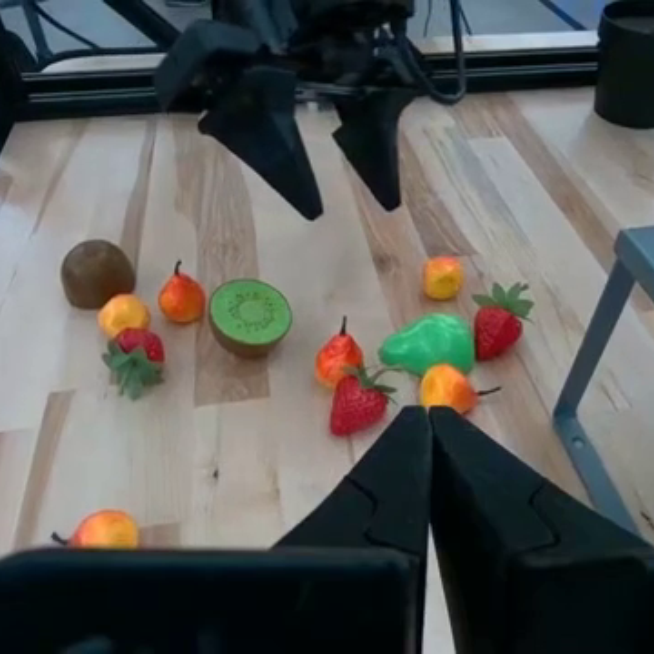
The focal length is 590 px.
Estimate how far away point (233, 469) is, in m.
0.33
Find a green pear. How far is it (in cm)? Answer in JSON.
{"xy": [435, 342], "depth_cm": 37.4}
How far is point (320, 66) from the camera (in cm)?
34.6
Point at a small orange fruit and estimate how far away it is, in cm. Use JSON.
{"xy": [124, 315], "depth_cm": 37.3}
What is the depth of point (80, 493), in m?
0.31
